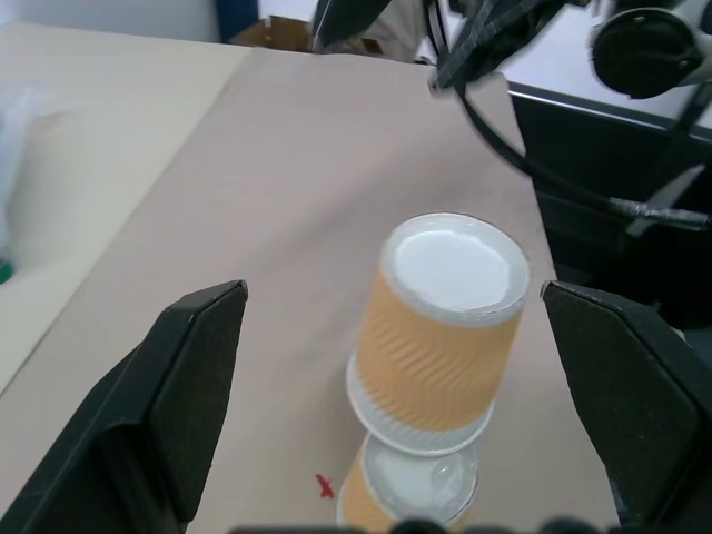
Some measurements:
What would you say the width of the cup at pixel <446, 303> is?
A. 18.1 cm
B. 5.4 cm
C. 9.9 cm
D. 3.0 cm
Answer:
B
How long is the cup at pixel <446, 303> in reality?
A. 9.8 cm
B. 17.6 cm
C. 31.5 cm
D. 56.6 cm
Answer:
A
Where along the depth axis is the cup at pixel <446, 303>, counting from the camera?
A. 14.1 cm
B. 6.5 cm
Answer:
A
